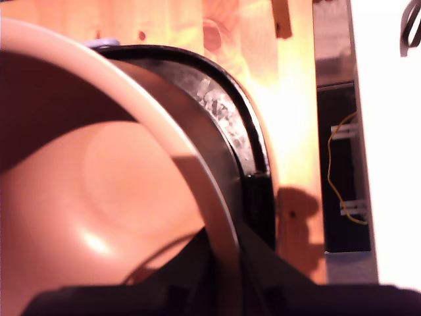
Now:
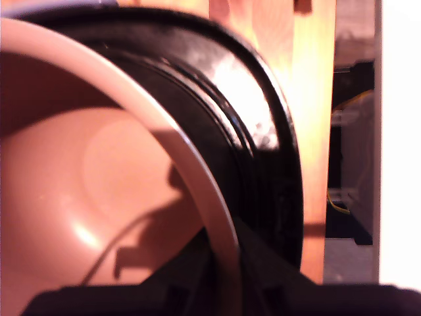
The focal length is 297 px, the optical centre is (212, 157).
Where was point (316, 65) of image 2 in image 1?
[300, 81]
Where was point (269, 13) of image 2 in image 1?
[255, 40]
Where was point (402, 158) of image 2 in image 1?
[386, 159]
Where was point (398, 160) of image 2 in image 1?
[381, 161]
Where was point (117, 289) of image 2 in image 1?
on the gripper
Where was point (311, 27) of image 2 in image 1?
[293, 48]
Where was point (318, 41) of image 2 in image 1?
[299, 60]
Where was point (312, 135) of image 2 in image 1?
[300, 142]
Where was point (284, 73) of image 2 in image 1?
[272, 89]
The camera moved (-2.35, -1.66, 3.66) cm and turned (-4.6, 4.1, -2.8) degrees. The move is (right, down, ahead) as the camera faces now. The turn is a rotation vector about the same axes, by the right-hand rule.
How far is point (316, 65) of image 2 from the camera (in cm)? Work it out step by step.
Same point in image 1: (300, 81)
Lens distortion: small
Without the rotation = (300, 81) rotated by (4.6, -4.1, 2.8) degrees = (283, 61)
Disparity in x = 283 - 316 = -33 px
Pixels from centre = 283 - 212 = 71 px
Depth = (focal length * move right - pixels from centre * move ahead) / disparity = (297 * (-2.35) - 71 * 3.66) / (-33) = (-697.95 - 259.86) / (-33) = -957.81 / (-33) = 29.0 cm
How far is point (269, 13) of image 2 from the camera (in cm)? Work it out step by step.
Same point in image 1: (255, 40)
Lens distortion: small
Without the rotation = (255, 40) rotated by (4.6, -4.1, 2.8) degrees = (241, 14)
Disparity in x = 241 - 269 = -28 px
Pixels from centre = 241 - 212 = 29 px
Depth = (focal length * move right - pixels from centre * move ahead) / disparity = (297 * (-2.35) - 29 * 3.66) / (-28) = (-697.95 - 106.14) / (-28) = -804.09 / (-28) = 28.7 cm
